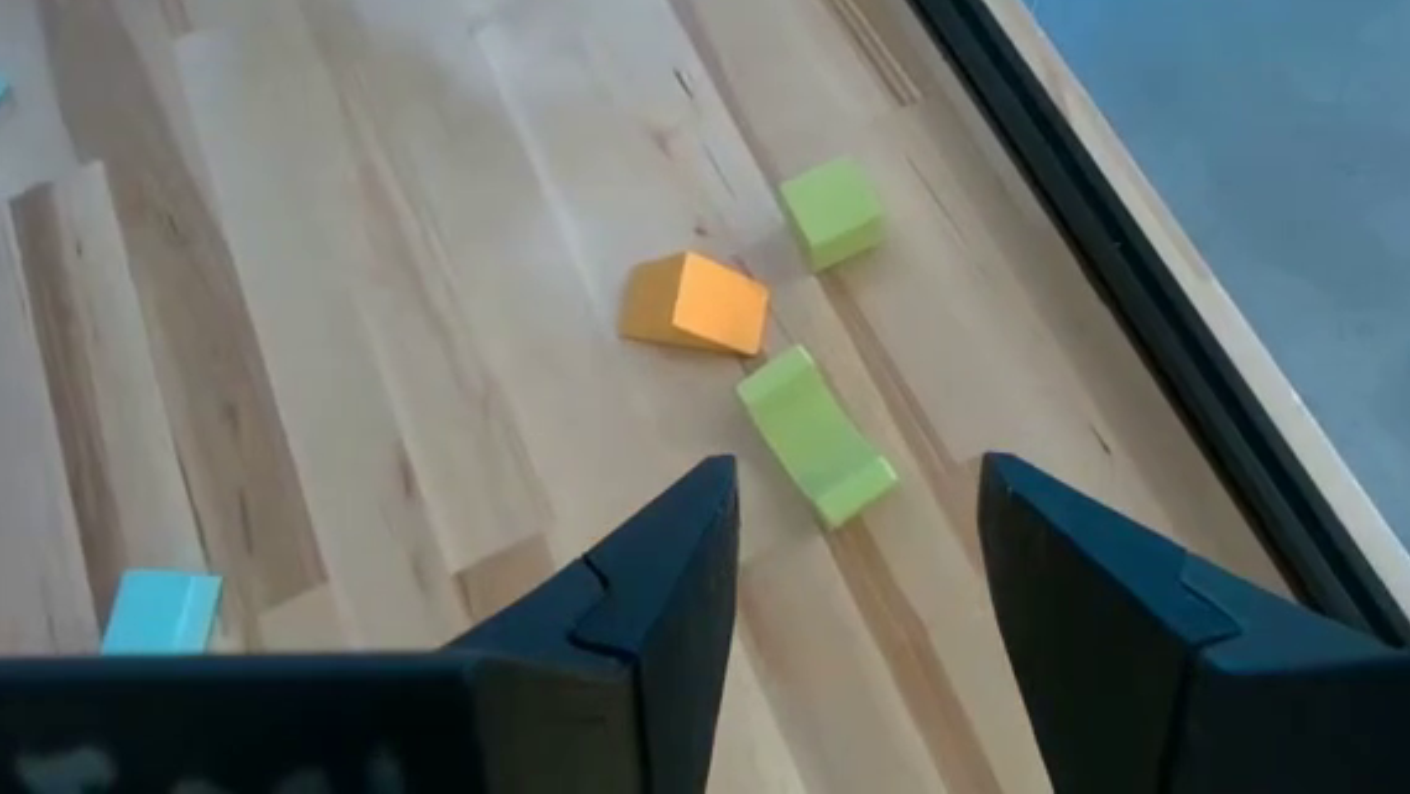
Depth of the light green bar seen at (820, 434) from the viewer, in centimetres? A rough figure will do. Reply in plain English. The light green bar seen at (820, 434) has a depth from the camera of 30 centimetres.
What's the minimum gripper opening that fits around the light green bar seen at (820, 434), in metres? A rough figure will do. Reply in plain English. For the light green bar seen at (820, 434), the width is 0.03 metres.
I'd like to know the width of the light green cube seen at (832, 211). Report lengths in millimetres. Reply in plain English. The light green cube seen at (832, 211) measures 34 millimetres across.
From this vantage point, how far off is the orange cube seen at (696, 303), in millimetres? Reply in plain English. Looking through the camera, the orange cube seen at (696, 303) is about 303 millimetres away.
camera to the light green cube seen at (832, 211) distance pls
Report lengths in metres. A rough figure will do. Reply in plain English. The camera is separated from the light green cube seen at (832, 211) by 0.31 metres.
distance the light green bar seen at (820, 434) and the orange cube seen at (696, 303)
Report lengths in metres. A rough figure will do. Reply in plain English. A string stretched from the light green bar seen at (820, 434) to the orange cube seen at (696, 303) would measure 0.07 metres.
